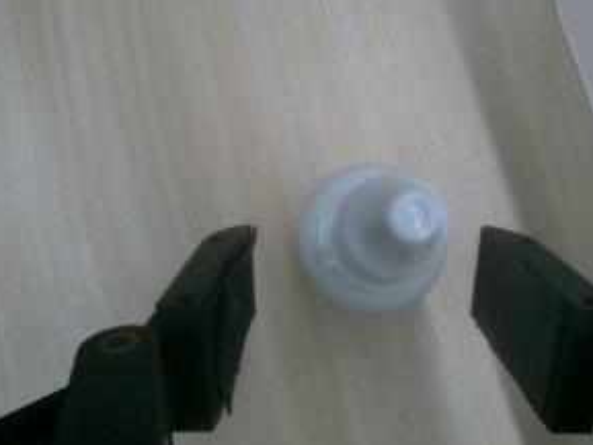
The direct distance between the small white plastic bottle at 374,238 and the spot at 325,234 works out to 16 mm.
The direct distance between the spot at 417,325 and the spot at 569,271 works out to 65 mm.
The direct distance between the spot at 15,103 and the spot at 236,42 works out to 72 mm.
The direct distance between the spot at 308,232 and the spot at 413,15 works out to 78 mm.
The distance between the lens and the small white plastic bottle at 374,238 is 130 mm.
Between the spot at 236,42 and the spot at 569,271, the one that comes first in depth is the spot at 569,271.
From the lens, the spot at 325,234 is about 137 mm away.
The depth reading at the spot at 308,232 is 137 mm.
